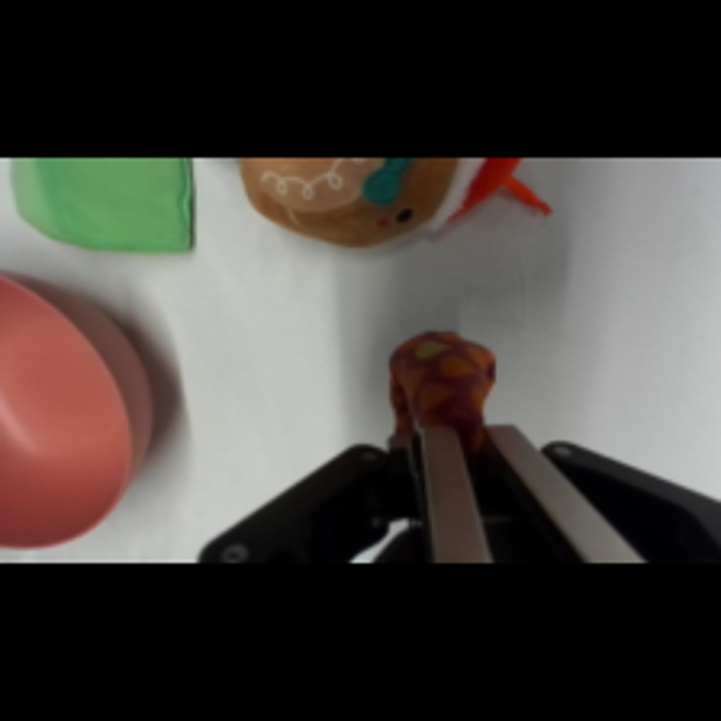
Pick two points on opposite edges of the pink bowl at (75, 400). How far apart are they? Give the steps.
Real size: about 14.3 cm
Edges: (75, 297), (75, 535)
Apparent size = 535 - 297 = 238 px
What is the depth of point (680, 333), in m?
0.233
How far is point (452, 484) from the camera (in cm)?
8.9
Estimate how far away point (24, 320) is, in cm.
25.6
